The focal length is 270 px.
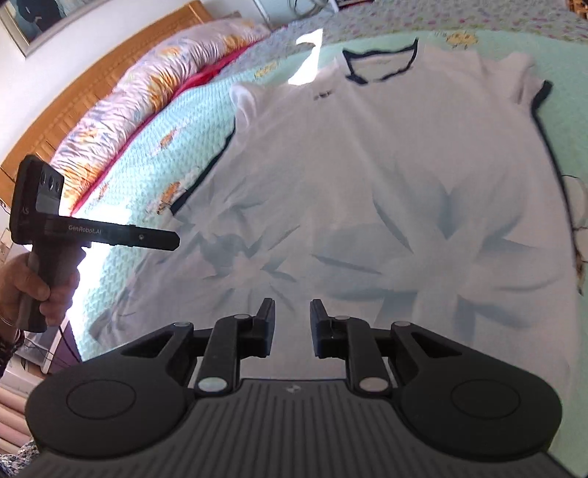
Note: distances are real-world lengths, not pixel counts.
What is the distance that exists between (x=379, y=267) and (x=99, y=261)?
1.896 ft

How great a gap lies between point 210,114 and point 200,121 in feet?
0.122

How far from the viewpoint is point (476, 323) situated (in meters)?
0.145

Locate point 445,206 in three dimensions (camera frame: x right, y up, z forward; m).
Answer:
(0.126, 0.030, 0.204)

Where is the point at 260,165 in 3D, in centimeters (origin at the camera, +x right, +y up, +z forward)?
(-5.0, 10.7, 37.2)

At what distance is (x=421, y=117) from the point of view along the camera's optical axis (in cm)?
28.2

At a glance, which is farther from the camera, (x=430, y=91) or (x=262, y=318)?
(x=430, y=91)

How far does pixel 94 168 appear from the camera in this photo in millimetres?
836

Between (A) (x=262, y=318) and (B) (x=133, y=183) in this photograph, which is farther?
(B) (x=133, y=183)

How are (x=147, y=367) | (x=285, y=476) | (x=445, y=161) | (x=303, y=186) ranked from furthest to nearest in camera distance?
(x=303, y=186), (x=445, y=161), (x=147, y=367), (x=285, y=476)

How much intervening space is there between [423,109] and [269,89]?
369 millimetres

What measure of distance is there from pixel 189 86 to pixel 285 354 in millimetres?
1278

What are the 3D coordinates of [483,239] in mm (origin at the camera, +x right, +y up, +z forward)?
(143, 2, 172)

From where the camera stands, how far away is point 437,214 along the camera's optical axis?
0.204 meters

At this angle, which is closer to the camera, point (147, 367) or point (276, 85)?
point (147, 367)

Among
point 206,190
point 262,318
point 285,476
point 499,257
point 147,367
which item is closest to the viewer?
point 285,476

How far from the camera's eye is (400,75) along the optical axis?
0.366 meters

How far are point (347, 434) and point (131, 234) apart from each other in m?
0.227

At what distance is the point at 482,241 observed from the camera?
17.2cm

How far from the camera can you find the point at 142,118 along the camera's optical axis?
3.106 ft

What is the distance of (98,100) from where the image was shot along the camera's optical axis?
1.048m

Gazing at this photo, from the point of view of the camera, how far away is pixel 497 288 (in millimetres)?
148

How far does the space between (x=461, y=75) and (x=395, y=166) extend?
229 mm
